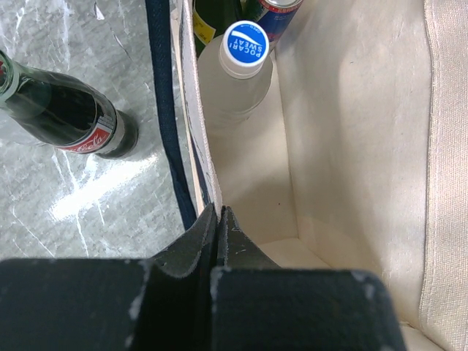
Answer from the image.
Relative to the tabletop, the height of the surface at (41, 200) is 0.0 in.
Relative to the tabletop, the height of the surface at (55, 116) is 7.3 in.
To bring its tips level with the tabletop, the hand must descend 9.2 in.
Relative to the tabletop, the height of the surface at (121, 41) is 0.0 in.
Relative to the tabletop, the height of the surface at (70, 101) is 7.0 in.
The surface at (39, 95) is 8.0 in above the tabletop.
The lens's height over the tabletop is 15.1 in.
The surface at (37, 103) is 8.0 in above the tabletop.
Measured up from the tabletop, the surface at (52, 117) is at 7.3 in.
